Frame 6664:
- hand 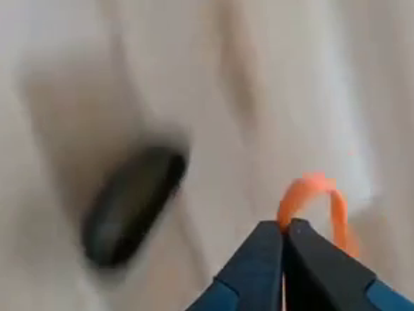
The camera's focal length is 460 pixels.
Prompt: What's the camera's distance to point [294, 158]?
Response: That's 19.8 centimetres.

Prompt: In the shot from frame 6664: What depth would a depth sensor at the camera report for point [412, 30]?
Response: About 20.6 centimetres.

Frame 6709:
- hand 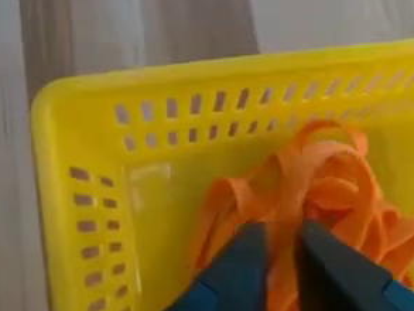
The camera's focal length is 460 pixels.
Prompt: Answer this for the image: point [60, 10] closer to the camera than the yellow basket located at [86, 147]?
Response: No

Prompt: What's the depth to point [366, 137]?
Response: About 17.5 centimetres from the camera.

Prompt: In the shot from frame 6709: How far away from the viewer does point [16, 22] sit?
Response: Its depth is about 17.4 centimetres.

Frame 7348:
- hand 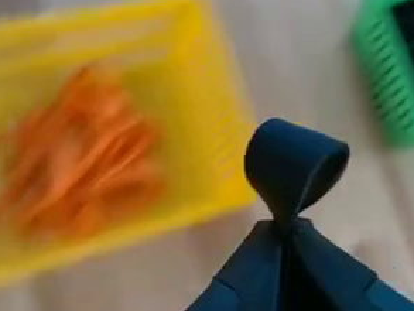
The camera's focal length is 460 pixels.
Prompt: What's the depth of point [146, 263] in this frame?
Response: Approximately 25.8 centimetres.

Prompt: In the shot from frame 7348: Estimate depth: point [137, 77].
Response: Roughly 27.8 centimetres.

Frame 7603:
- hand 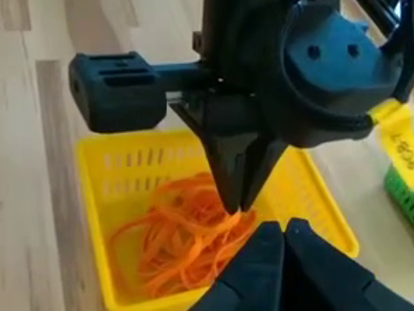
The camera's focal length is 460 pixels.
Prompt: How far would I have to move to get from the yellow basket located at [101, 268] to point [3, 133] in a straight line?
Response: ~16.2 centimetres

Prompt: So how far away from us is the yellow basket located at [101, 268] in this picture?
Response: I'd estimate 23.4 centimetres.

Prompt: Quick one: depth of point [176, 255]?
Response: 29.4 centimetres.

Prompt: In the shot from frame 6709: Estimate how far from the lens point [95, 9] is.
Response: Approximately 17.8 centimetres.

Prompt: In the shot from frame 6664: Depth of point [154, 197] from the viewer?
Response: Close to 16.7 centimetres.

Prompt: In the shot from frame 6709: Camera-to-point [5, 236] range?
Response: 16.1 centimetres from the camera.

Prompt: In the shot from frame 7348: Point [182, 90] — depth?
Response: It's 28.0 centimetres away.

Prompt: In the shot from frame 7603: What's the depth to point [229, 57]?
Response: About 21.1 centimetres from the camera.

